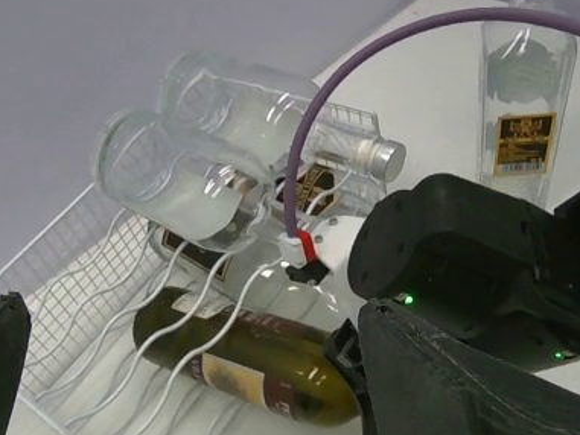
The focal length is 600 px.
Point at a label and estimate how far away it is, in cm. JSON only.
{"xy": [525, 137], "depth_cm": 51.2}
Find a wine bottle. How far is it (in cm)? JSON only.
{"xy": [268, 361], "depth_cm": 46.5}
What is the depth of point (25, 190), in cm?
64.4
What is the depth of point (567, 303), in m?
0.259
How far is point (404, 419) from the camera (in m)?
0.117
